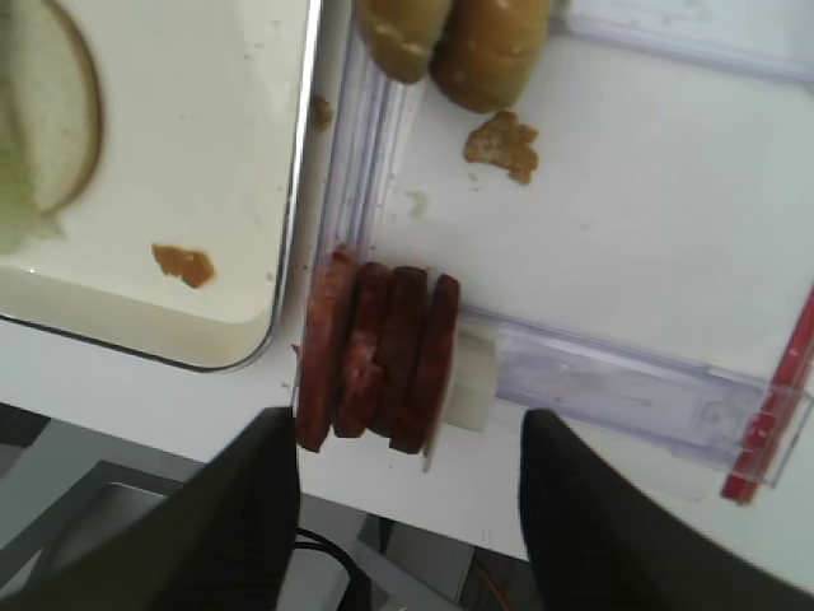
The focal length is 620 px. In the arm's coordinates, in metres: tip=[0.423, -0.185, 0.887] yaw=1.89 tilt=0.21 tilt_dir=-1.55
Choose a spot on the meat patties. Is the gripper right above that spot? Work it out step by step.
Meat patties: at (378, 369)
Spot straight below the gripper: (459, 316)
Gap right in the picture ≈ -0.022 m
Gap up in the picture ≈ -0.014 m
Picture right, in the arm's axes = (cos(yaw), sin(yaw)) = (cos(1.89), sin(1.89)) = (-0.314, 0.949)
Picture up, in the arm's axes = (-sin(yaw), cos(yaw)) = (-0.949, -0.314)
Move = gap right · picture right + gap up · picture up = -0.022 · (-0.314, 0.949) + (-0.014) · (-0.949, -0.314) = (0.020, -0.016) m
Target = tip + move = (0.423, -0.185) + (0.020, -0.016) = (0.443, -0.201) m
Distance to move = √(0.020² + (-0.016)²) = 0.026 m
Lined up (within 0.02 m)? 0.026 ≥ 0.02, so no
